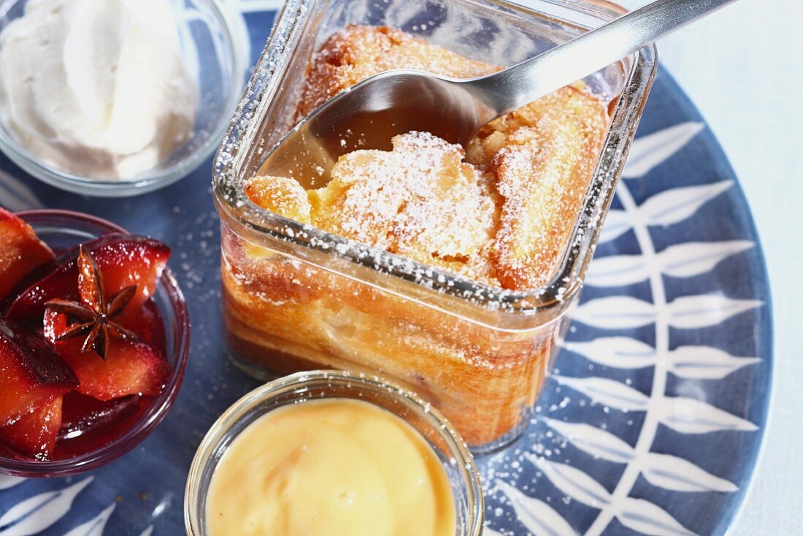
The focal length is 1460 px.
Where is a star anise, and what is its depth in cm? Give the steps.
Pixel: (94, 309)
Endpoints: (82, 245), (104, 360)
Apparent size = √((104 - 82)² + (360 - 245)²) = 117 px
Physical size ≈ 2.8 cm
Distance from the camera = focal length · physical size / apparent size = 1460 · 2.8 / 117 = 34.9 cm
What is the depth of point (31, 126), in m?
0.392
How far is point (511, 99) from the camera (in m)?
0.343
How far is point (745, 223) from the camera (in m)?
0.403
